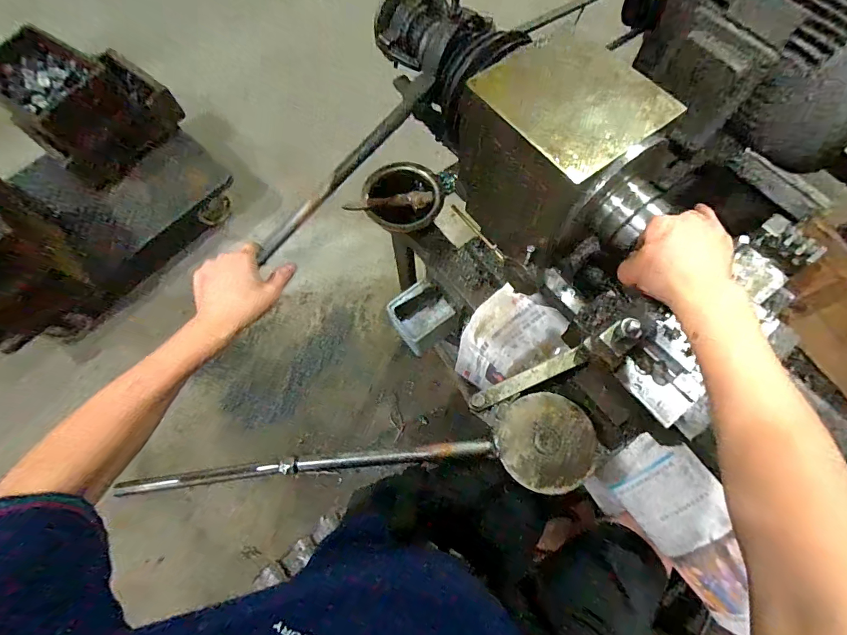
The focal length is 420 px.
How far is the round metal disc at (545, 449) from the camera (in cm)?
43.0
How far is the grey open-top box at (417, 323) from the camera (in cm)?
72.6
